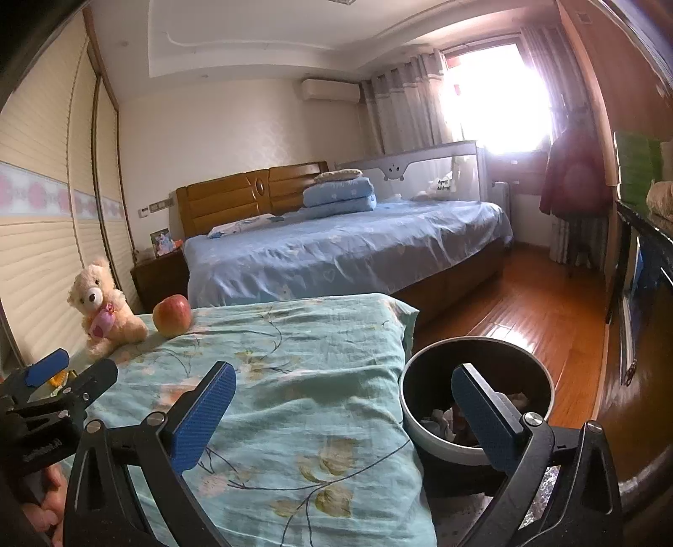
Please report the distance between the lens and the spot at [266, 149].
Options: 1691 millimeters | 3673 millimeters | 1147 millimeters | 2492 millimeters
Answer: 2492 millimeters
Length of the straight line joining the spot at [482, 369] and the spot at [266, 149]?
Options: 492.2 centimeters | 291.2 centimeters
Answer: 291.2 centimeters
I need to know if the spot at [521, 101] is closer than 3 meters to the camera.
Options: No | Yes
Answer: Yes
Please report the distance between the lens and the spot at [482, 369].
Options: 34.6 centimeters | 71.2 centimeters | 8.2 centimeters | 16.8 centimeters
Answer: 34.6 centimeters
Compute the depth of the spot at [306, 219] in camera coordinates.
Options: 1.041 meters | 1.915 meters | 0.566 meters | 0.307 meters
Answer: 1.915 meters
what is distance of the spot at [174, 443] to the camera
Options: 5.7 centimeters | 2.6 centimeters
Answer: 5.7 centimeters
